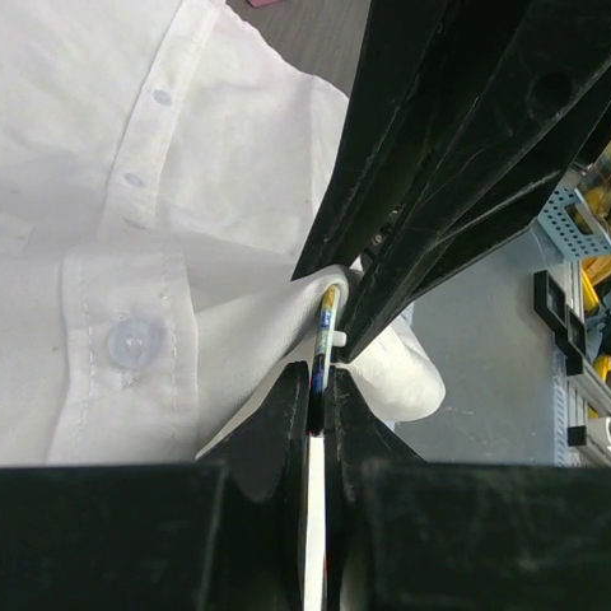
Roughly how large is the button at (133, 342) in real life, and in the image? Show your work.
Actual span: about 1.3 cm
Opposite edges: (125, 368), (141, 320)
Span in the image = sqrt((141 - 125)^2 + (368 - 320)^2) = 51 px
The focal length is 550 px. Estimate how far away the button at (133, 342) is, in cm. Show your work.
Depth = focal length * actual span / span in the image = 550 * 1.3 / 51 = 14.0 cm
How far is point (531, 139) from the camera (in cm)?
12.1
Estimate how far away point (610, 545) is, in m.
0.031
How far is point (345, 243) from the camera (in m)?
0.148
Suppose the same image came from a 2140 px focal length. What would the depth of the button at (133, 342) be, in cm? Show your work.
Depth = focal length * actual span / span in the image = 2140 * 1.3 / 51 = 54.5 cm
